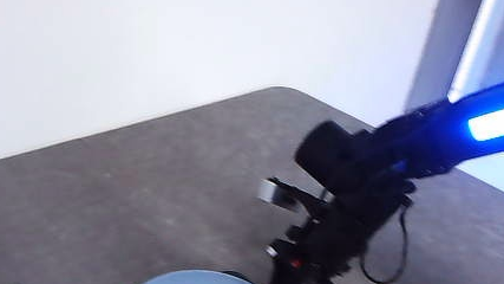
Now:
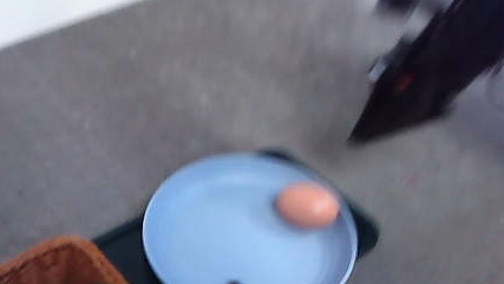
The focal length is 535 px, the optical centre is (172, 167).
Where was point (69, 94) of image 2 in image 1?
[47, 208]
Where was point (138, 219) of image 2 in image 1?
out of view
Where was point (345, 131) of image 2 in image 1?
hidden
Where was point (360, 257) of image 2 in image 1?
out of view
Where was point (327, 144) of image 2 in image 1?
hidden
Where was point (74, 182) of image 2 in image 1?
out of view
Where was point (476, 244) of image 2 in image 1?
out of view
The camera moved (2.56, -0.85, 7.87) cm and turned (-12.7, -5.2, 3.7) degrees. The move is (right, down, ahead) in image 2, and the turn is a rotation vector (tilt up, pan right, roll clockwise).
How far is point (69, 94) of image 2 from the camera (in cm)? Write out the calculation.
Match in image 1: (47, 208)
Lens distortion: small
Without the rotation = (47, 208) rotated by (12.7, 5.2, -3.7) degrees = (96, 95)
Shift in x = 96 - 69 = 27 px
Pixels from centre = 96 - 172 = -76 px
Depth = (focal length * move right - pixels from centre * move ahead) / shift = (535 * 2.56 - (-76) * 7.87) / 27 = (1369.6 - (-598.12)) / 27 = 1967.72 / 27 = 72.9 cm
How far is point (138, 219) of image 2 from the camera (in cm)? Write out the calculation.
Match in image 1: out of view, so can't triangulate
Depth ~ 55.6 cm
